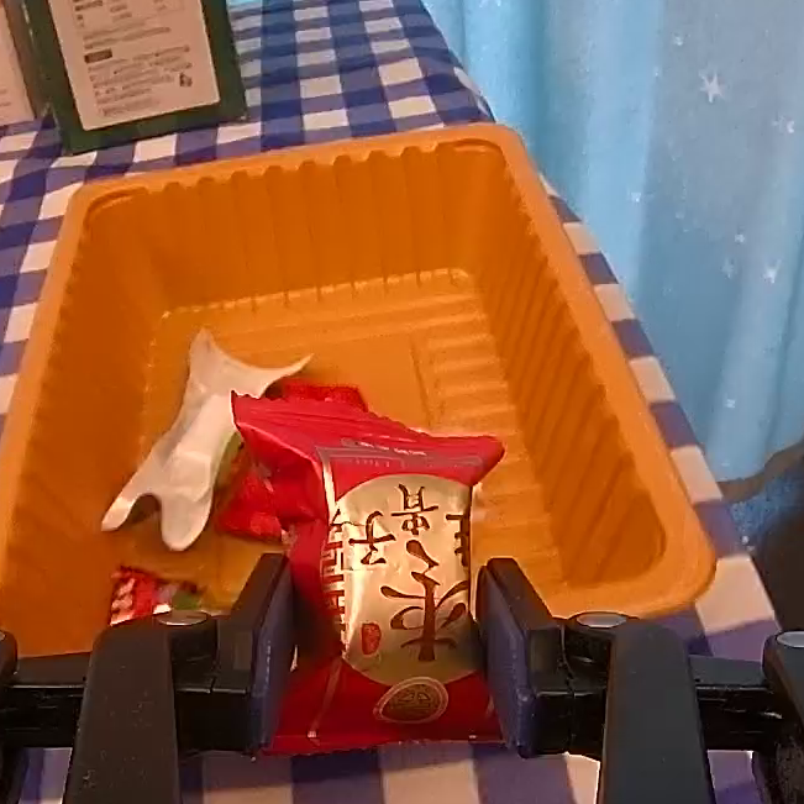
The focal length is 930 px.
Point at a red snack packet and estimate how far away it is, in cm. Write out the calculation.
Pixel: (372, 498)
Opposite edges: (367, 413), (381, 744)
Apparent span = sqrt((381 - 367)**2 + (744 - 413)**2) = 331 px
True span ~ 5.0 cm
Depth = focal length * true span / apparent span = 930 * 5.0 / 331 = 14.0 cm
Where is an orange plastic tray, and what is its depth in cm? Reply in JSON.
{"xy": [420, 264], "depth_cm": 44.8}
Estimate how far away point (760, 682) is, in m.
0.084
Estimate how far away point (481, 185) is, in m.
0.428
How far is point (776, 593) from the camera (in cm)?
113.4
